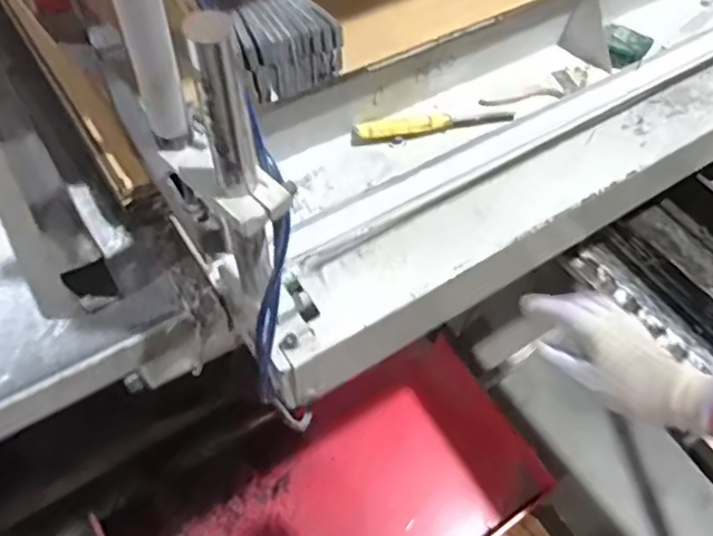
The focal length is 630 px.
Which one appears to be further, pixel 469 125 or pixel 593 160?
pixel 469 125

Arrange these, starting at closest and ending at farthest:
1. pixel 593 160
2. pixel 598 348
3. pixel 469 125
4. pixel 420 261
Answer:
pixel 598 348 < pixel 420 261 < pixel 593 160 < pixel 469 125

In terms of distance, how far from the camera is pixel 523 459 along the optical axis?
1.374 metres

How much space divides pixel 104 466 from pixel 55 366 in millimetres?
789

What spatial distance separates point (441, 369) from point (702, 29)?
84.2cm

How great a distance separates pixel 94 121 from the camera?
73.1 cm

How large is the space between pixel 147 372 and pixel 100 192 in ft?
0.741

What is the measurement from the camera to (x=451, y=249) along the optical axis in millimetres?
673

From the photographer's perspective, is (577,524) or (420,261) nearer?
(420,261)

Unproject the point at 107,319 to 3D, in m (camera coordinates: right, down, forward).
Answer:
(-0.246, 0.052, 0.646)

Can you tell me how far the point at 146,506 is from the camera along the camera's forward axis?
135.4 centimetres

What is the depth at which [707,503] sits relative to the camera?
4.566 feet

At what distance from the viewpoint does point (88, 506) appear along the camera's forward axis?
1.395 m

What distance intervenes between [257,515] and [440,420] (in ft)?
1.466

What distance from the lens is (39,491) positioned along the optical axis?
4.185 ft

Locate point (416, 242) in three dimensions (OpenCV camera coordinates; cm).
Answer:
(6.5, -2.7, 67.8)

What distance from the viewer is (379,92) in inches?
31.52

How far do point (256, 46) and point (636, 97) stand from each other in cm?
53.0

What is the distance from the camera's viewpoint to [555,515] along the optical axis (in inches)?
55.56

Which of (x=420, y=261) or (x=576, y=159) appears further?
(x=576, y=159)

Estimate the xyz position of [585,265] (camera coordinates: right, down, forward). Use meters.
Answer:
(0.375, -0.005, 1.017)

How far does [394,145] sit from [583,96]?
0.932 ft

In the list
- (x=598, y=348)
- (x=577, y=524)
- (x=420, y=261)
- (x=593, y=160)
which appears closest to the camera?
(x=598, y=348)
